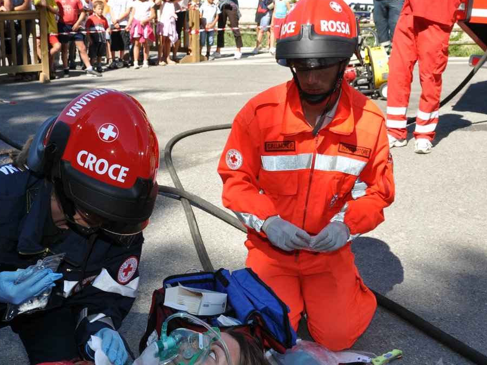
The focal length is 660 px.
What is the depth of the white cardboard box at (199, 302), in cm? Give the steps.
Endpoints: (164, 295), (226, 306)
True size ≈ 29.4 cm
Size in the image = √((226 - 164)² + (306 - 295)²) = 63 px
Distance = focal length × true size / size in the image = 660 × 29.4 / 63 = 308.0 cm
